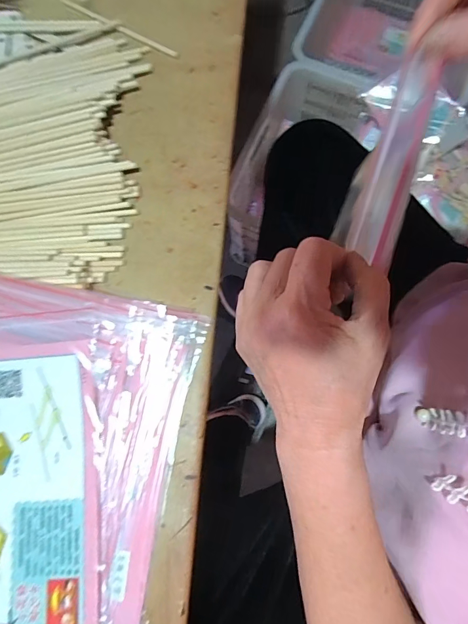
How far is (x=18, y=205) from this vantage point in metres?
0.34

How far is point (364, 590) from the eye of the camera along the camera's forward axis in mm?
218

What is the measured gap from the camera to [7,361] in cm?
30.1

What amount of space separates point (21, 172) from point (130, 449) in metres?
0.27

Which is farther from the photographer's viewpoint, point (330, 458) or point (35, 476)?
point (35, 476)

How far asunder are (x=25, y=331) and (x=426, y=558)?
12.76 inches

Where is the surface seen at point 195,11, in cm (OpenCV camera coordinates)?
(-3.9, -29.9, 36.5)

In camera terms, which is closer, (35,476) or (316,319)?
(316,319)

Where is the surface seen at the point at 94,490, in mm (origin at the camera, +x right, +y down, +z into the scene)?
(-108, 138, 288)

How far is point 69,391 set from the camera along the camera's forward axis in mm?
298

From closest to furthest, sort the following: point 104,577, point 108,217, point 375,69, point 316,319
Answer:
point 316,319, point 104,577, point 108,217, point 375,69

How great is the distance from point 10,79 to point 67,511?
0.39 m

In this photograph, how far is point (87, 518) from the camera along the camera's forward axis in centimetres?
28.6

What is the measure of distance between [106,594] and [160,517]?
2.54 inches

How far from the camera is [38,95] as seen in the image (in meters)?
0.35

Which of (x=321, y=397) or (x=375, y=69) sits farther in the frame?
(x=375, y=69)

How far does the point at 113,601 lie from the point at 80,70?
1.509ft

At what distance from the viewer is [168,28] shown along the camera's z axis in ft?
1.22

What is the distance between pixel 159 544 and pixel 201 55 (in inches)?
17.22

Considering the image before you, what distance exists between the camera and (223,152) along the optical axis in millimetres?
346

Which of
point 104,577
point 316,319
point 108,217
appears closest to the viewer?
point 316,319

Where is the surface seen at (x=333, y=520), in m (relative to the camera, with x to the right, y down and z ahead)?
(0.058, 0.121, 0.216)

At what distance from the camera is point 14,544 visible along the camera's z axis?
284 mm
